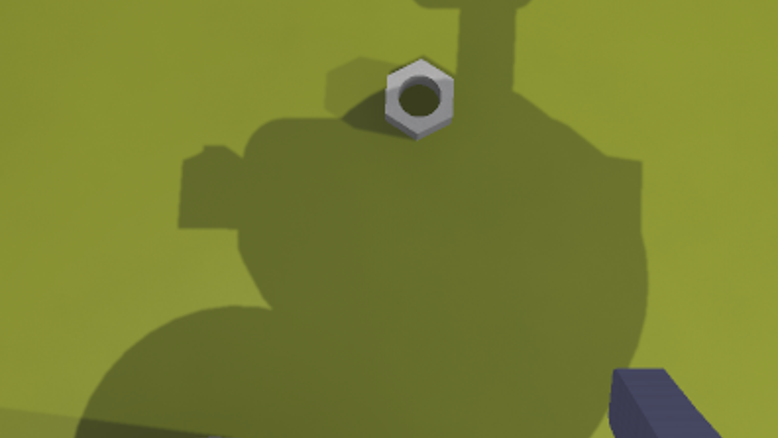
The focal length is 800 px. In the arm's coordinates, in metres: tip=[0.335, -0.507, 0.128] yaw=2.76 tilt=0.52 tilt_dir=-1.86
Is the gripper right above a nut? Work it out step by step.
Nut: at (427, 79)
Going straight down, the gripper lands at: (346, 342)
Gap right in the picture ~ 0.025 m
Gap up in the picture ~ 0.075 m
Picture right, in the arm's axes = (cos(yaw), sin(yaw)) = (cos(2.76), sin(2.76)) = (-0.928, 0.372)
Picture up, in the arm's axes = (-sin(yaw), cos(yaw)) = (-0.372, -0.928)
Move = gap right * picture right + gap up * picture up = 0.025 * (-0.928, 0.372) + 0.075 * (-0.372, -0.928) = (-0.051, -0.060) m
New position = tip + move = (0.335, -0.507) + (-0.051, -0.060) = (0.284, -0.567) m
Distance to move = sqrt((-0.051)**2 + (-0.060)**2) = 0.079 m
Lined up (within 0.02 m)? 0.079 >= 0.02, so no
